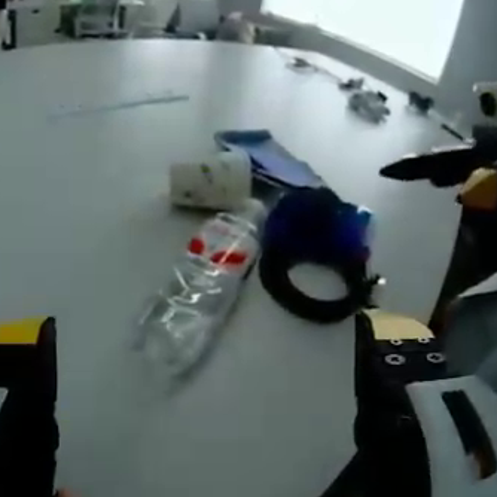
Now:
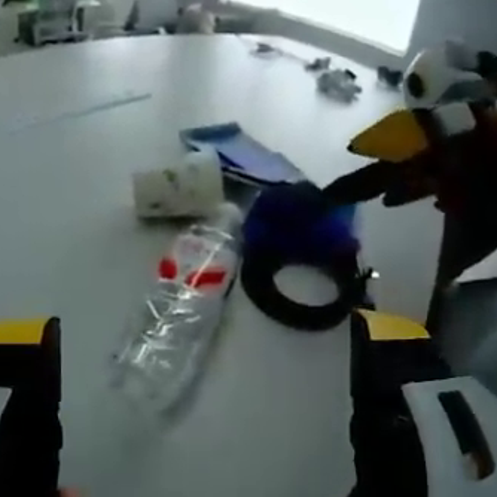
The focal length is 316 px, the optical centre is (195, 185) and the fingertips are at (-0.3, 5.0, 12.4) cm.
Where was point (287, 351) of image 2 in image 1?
[297, 338]
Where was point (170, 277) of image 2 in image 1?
[198, 253]
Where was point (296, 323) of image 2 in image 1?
[307, 315]
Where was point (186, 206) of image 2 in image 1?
[216, 198]
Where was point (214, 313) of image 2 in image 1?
[233, 291]
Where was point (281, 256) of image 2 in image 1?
[297, 254]
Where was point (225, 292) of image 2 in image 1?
[244, 274]
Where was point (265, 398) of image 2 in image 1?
[271, 376]
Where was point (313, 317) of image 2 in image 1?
[322, 311]
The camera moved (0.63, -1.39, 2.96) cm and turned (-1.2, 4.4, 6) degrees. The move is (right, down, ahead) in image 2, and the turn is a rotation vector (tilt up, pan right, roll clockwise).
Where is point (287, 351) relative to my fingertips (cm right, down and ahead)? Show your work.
Same point in image 1: (297, 338)
Lens distortion: too large to triangulate
Depth ~ 21.2 cm
Right of the camera ~ 7.1 cm
Down from the camera ~ 12.8 cm
Offset = (right, down, depth) - fingertips = (7.1, 12.8, 21.2) - (-0.3, 5.0, 12.4) = (7.4, 7.8, 8.8) cm
If I closed now, would that point be between the fingertips? no
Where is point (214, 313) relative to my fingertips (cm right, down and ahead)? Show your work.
Same point in image 1: (233, 291)
Lens distortion: too large to triangulate
Depth ~ 19.2 cm
Right of the camera ~ 1.2 cm
Down from the camera ~ 8.3 cm
Offset = (right, down, depth) - fingertips = (1.2, 8.3, 19.2) - (-0.3, 5.0, 12.4) = (1.5, 3.3, 6.8) cm
If I closed now, would that point be between the fingertips? no
